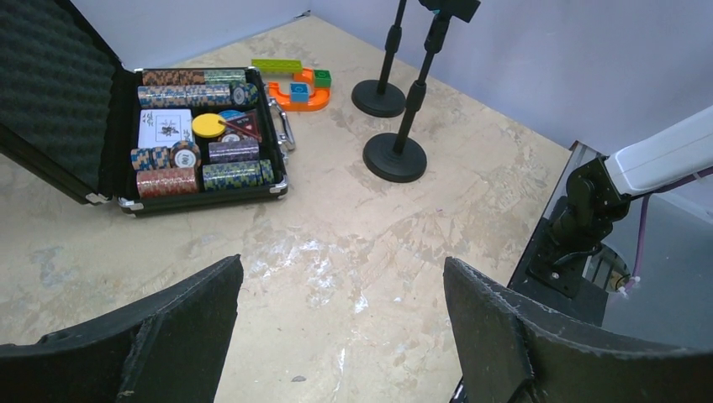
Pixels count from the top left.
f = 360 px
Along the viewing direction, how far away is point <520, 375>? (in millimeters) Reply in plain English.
Along the camera's viewing axis, point <520, 375> is 79 mm out.
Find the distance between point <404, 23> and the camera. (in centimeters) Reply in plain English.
Relative to the camera, point <404, 23> sits at a depth of 82.1 cm.
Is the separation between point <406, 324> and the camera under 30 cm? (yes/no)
No.
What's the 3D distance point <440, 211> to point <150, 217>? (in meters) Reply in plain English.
The 3D distance between point <440, 211> and point <150, 217> comes to 0.410 m.
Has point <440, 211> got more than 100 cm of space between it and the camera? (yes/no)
No.
